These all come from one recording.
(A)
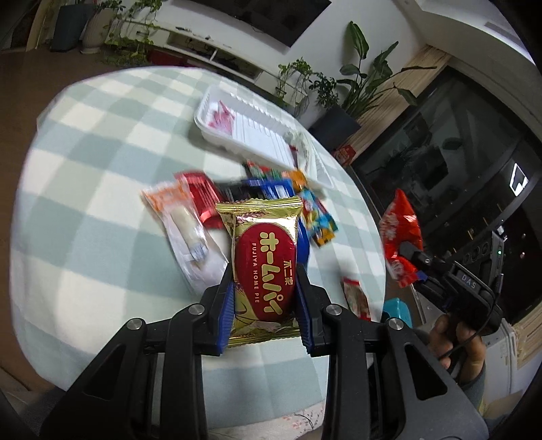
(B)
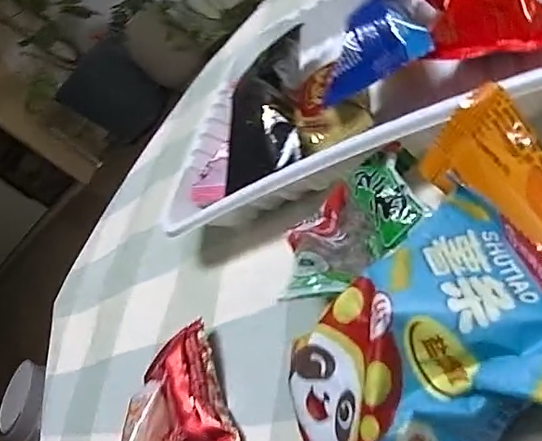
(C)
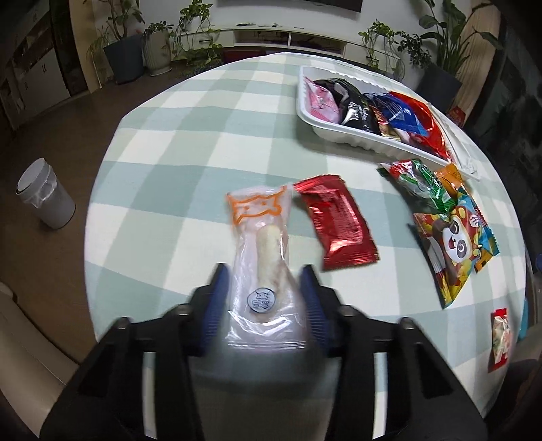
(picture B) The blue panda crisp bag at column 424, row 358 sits 11 cm from the camera.
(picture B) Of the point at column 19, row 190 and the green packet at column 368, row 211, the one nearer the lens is the green packet at column 368, row 211.
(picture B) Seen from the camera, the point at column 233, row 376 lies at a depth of 21 cm.
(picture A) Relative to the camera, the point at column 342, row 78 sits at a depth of 211 cm.
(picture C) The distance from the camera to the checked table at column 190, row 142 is 20 cm.
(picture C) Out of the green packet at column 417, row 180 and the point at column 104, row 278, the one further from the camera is the green packet at column 417, row 180.
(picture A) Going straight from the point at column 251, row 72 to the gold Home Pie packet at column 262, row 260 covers 233 cm.
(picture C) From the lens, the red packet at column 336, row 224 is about 14 cm away.
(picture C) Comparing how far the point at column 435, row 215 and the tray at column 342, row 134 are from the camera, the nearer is the point at column 435, row 215.
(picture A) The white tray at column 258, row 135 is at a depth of 40 cm.
